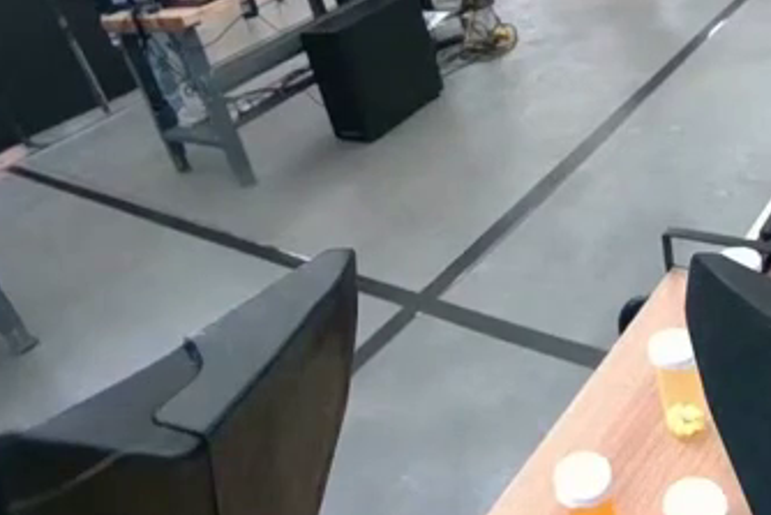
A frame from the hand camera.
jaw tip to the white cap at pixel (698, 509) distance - 25.7 cm
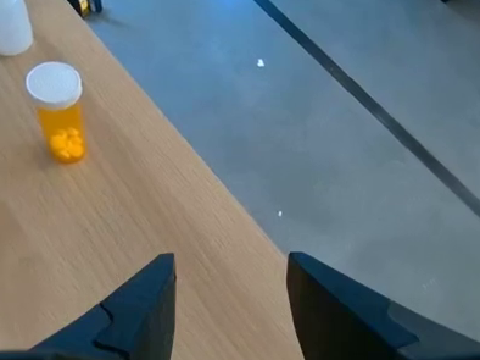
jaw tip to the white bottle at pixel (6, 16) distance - 23.6 cm
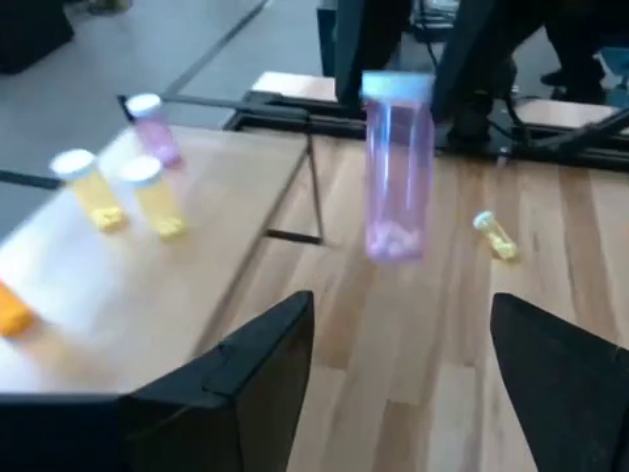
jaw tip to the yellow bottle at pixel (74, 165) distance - 30.4 cm
